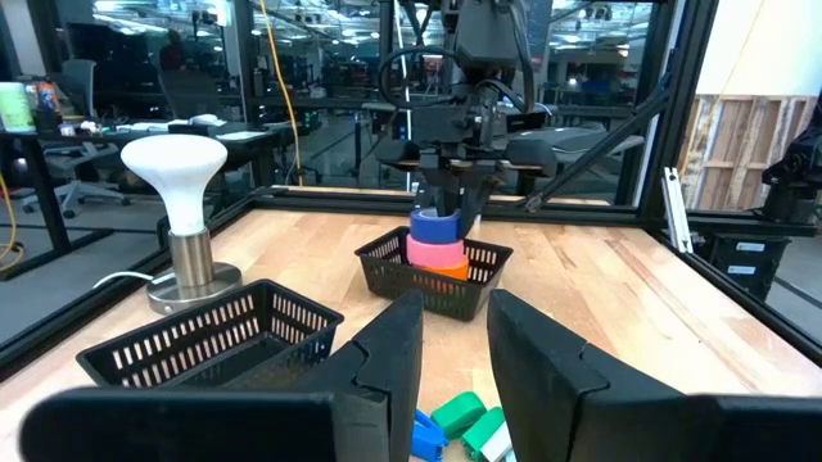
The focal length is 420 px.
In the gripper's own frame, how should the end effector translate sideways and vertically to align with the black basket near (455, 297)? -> Move 0.031 m right and 0.151 m down.
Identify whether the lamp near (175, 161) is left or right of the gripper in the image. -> Looks like left.
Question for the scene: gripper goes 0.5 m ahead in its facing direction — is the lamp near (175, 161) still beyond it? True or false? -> false
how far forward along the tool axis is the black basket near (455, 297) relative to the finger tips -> The black basket near (455, 297): 0.288 m.
